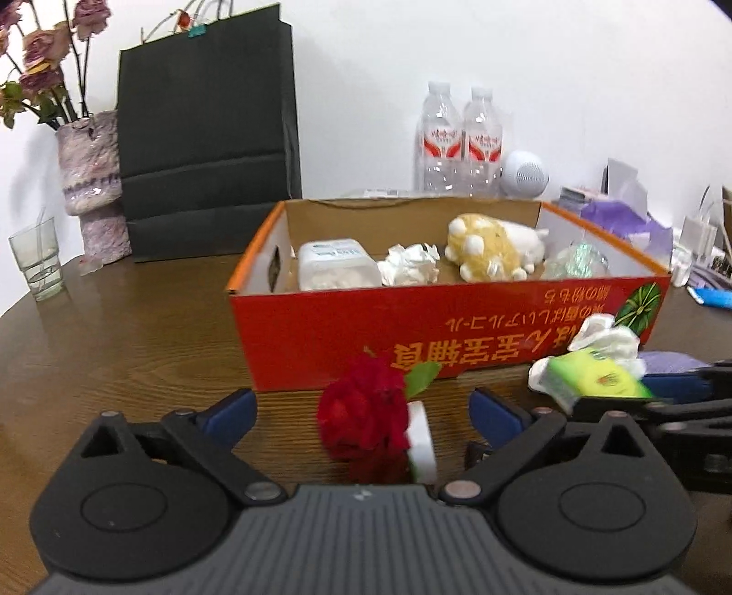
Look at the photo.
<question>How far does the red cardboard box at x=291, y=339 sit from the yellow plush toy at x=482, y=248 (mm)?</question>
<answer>194</answer>
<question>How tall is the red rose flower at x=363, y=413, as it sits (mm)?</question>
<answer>50</answer>
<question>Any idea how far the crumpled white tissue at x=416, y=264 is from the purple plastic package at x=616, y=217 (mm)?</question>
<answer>322</answer>
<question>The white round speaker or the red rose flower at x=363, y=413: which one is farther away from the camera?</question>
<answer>white round speaker</answer>
